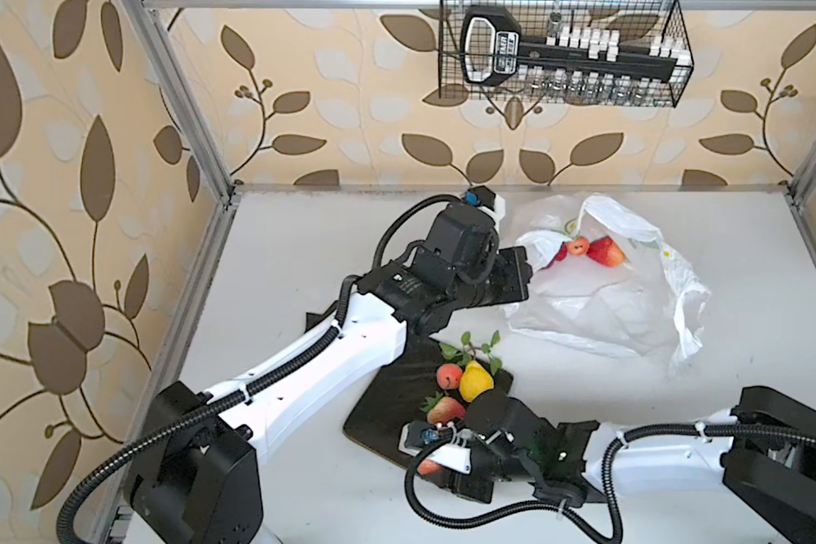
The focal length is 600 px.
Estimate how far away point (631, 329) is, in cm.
101.2
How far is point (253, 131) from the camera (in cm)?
117.7
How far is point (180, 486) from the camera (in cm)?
46.4
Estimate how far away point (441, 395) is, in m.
0.897
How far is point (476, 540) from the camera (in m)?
0.616
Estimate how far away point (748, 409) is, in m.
0.513
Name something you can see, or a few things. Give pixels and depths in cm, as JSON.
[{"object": "green leafy fake sprig", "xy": [464, 353], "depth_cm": 96.7}, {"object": "black socket tool set", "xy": [583, 61], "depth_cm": 84.7}]
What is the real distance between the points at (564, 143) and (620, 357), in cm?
47.7
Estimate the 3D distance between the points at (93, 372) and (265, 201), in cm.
46.8
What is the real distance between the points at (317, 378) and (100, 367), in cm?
57.3
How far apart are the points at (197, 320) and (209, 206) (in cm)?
31.1
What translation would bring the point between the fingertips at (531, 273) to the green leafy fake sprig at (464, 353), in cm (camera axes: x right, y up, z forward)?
-9.2, -13.4, 14.9
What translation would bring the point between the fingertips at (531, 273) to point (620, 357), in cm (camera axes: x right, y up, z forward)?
13.5, -12.3, 5.6
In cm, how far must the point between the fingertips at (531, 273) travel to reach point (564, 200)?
21.7
